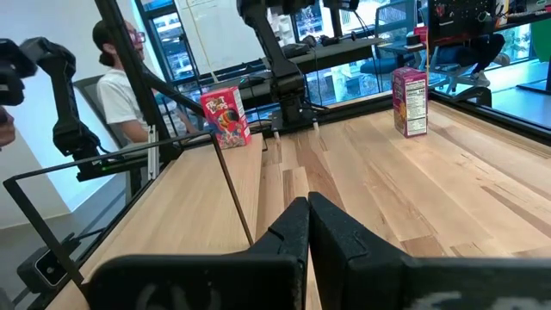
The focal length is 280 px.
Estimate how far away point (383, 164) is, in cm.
48.6
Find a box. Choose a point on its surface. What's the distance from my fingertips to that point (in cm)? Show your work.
Where the fingertips would meet: at (308, 203), depth ≈ 10.9 cm
Box: at (220, 102), depth ≈ 57.2 cm
Forward = object depth - fingertip depth = 57.2 - 10.9 = 46.3 cm
Right of the fingertips ≈ -13.4 cm
Down from the fingertips ≈ -12.8 cm
Total distance = √(forward² + right² + down²) = √(46.3² + (-13.4)² + (-12.8)²) = 49.9 cm
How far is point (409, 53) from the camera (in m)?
2.310
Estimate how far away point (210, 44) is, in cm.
323.2
